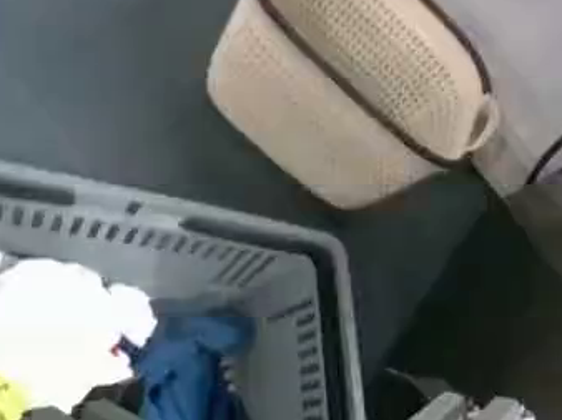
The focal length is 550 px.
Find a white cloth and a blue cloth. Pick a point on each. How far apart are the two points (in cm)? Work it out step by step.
White cloth: at (29, 319), depth: about 46.3 cm
Blue cloth: at (190, 404), depth: about 56.4 cm
Difference across the image: about 16.0 cm
Depth difference = 56.4 - 46.3 = 10.1 cm
Straight-line distance = sqrt(difference across the image^2 + depth difference^2) = sqrt(16.0^2 + 10.1^2) = 18.9 cm
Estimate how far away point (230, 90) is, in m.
0.783
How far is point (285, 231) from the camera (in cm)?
51.3
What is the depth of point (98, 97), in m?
0.757
